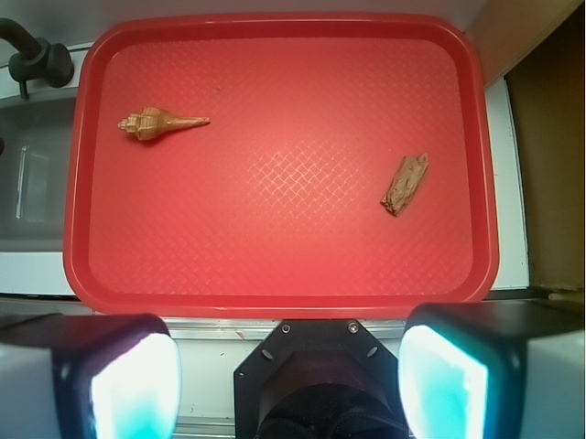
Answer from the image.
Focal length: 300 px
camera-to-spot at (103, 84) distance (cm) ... 31.6
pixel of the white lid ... no white lid in view
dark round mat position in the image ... no dark round mat in this image
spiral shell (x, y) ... (157, 123)
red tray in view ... yes
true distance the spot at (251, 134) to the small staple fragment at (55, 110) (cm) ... no small staple fragment in view
